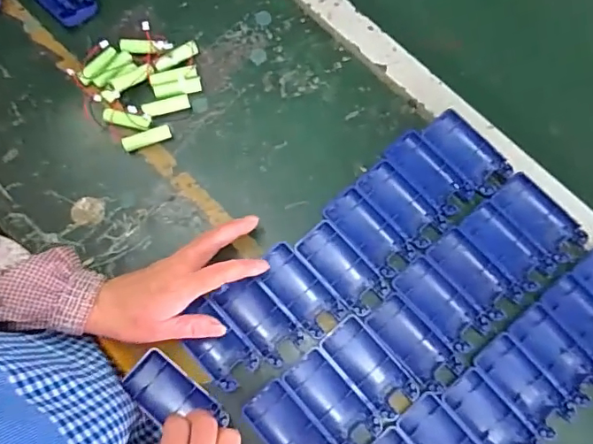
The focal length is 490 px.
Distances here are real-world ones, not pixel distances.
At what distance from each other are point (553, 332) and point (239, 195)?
0.33 metres

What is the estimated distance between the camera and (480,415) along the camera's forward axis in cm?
44.5

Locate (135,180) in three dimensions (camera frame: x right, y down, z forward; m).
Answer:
(-0.166, -0.042, 0.507)

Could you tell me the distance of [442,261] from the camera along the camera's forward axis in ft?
1.59

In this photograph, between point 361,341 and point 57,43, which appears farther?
point 57,43

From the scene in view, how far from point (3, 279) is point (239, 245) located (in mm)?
205

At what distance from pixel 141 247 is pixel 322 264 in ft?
0.60

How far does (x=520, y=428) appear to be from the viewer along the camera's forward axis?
1.458 feet

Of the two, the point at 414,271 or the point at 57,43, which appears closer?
the point at 414,271

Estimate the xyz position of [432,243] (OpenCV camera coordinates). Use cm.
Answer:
(13.4, 2.1, 48.6)

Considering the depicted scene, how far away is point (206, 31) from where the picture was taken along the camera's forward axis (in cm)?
55.5

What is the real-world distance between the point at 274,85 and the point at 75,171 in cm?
22.8

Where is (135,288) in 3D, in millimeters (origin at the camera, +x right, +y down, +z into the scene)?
(-140, 58, 427)

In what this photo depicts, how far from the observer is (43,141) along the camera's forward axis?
51.4 cm

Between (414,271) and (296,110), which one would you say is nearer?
(414,271)

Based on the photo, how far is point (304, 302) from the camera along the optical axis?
0.47m

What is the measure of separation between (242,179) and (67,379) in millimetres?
246

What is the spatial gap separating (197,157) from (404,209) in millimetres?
221

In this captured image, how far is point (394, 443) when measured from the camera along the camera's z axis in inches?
17.34

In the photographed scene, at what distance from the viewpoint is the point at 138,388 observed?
17.03 inches

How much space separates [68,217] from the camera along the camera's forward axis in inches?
19.52
